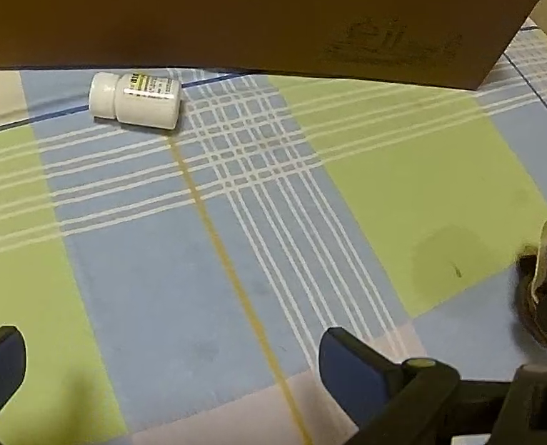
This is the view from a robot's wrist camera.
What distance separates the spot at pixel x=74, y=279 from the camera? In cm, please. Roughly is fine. 23cm
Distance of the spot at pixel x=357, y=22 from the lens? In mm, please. 293mm
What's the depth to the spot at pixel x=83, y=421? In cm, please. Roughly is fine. 20cm
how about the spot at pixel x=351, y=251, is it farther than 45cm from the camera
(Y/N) N
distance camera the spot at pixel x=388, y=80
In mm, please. 344mm
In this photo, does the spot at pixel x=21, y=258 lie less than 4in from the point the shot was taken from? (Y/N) N
